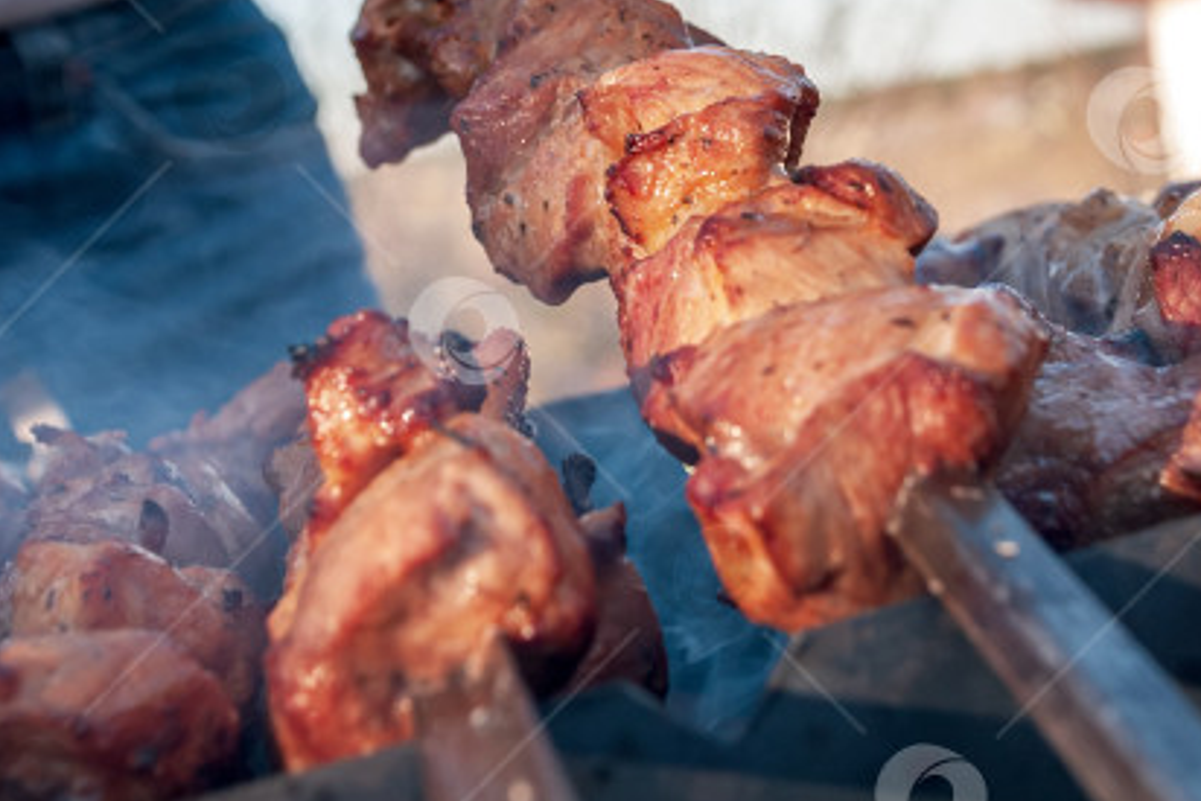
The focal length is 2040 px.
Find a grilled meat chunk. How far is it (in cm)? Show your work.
Location: (838, 435)
Edge pixels: (706, 537), (1012, 295)
Apparent size = √((1012 - 706)² + (537 - 295)²) = 390 px
Real size ≈ 6.6 cm
Distance = focal length × real size / apparent size = 2040 × 6.6 / 390 = 34.5 cm
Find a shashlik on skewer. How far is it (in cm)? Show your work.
Location: (435, 546)
Edge pixels: (406, 738), (429, 342)
Apparent size = √((429 - 406)² + (738 - 342)²) = 397 px
Real size ≈ 6.7 cm
Distance = focal length × real size / apparent size = 2040 × 6.7 / 397 = 34.4 cm
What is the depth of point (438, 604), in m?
0.34
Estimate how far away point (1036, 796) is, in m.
0.33
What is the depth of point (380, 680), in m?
0.34
